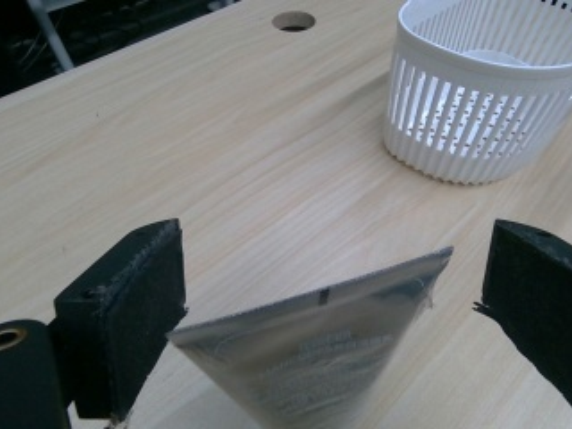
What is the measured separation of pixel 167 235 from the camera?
0.297 ft

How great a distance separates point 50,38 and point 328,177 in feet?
4.921

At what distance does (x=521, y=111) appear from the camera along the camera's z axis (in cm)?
22.2

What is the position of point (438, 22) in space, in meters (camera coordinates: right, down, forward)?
(0.114, -0.143, 0.283)

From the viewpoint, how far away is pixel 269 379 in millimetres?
98

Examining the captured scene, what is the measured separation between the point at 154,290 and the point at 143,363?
15mm

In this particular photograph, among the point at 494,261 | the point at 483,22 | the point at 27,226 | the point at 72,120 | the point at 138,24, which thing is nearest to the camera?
the point at 494,261

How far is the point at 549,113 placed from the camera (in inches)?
8.95

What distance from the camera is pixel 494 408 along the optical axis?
19.3cm

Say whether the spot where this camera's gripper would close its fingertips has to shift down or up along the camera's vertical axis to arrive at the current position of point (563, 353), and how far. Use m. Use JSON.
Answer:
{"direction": "down", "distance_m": 0.019}

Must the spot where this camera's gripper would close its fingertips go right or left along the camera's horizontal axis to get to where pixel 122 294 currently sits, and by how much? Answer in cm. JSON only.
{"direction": "left", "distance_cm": 4.3}

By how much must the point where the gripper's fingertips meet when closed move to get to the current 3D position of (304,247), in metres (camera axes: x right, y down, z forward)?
(-0.001, 0.014, 0.142)

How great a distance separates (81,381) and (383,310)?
62 mm

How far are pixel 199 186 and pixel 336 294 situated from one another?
0.778 ft

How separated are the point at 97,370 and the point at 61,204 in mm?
257

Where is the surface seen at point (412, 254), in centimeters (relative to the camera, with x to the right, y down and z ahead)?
(8.2, 2.6, 24.9)

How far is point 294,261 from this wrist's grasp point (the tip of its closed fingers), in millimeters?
138

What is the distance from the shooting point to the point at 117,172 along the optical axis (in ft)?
0.995

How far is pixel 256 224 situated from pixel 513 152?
0.181 m

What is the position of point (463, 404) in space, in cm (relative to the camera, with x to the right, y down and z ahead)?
(9.2, 9.8, 19.5)

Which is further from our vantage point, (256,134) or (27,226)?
(256,134)

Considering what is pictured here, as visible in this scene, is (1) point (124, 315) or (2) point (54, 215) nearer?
(1) point (124, 315)

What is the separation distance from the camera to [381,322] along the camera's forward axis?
0.303ft

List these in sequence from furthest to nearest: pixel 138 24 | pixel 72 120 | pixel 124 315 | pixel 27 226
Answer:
pixel 138 24
pixel 72 120
pixel 27 226
pixel 124 315

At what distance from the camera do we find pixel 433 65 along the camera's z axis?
0.720ft

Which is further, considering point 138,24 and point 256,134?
point 138,24

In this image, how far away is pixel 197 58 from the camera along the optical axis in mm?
399
